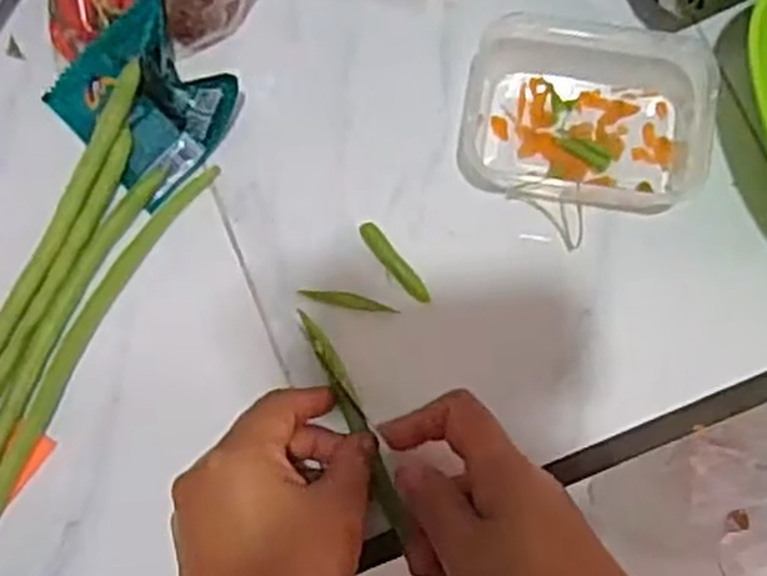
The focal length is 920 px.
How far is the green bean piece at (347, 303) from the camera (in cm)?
42.1
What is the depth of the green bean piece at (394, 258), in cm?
42.3
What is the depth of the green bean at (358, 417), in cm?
40.3
